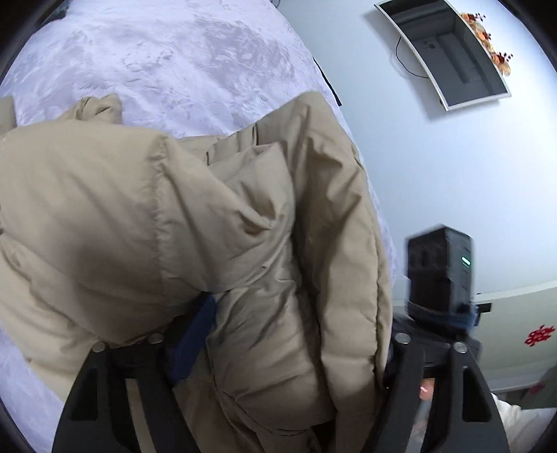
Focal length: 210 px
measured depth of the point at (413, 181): 84.1 cm.
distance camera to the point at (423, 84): 62.3 cm.
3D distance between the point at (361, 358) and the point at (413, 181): 101.7 cm.
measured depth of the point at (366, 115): 88.8 cm.
